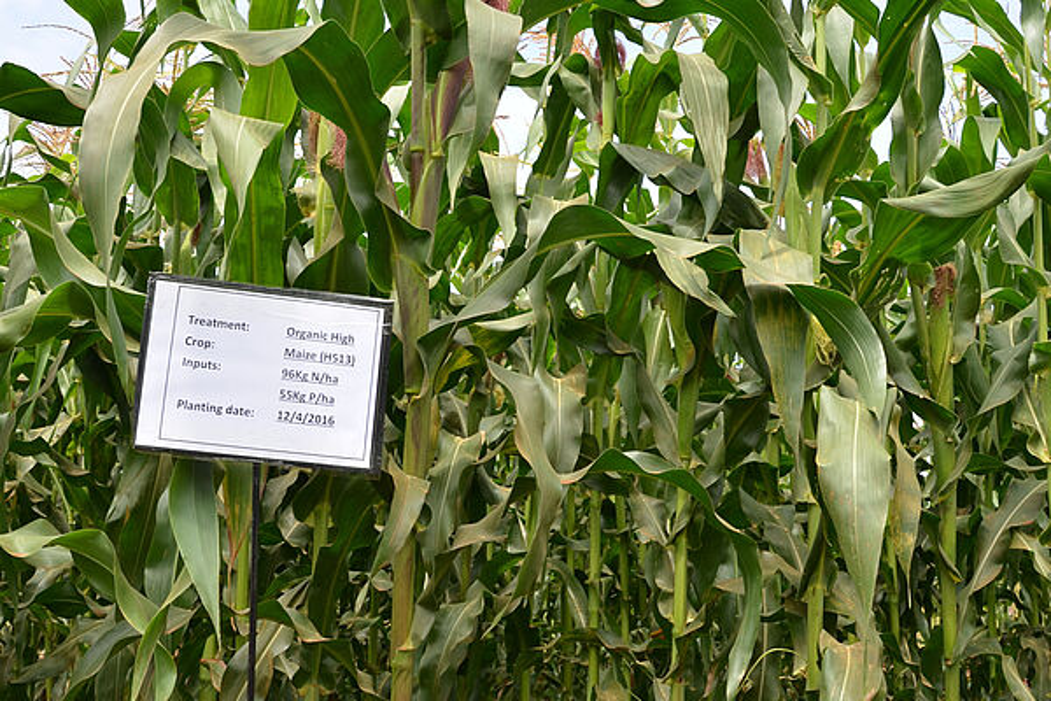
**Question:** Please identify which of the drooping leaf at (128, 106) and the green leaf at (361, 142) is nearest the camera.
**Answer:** The drooping leaf.

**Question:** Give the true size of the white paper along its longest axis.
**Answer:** It comes to about 0.30 metres.

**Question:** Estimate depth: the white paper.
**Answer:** 1.99 metres from the camera.

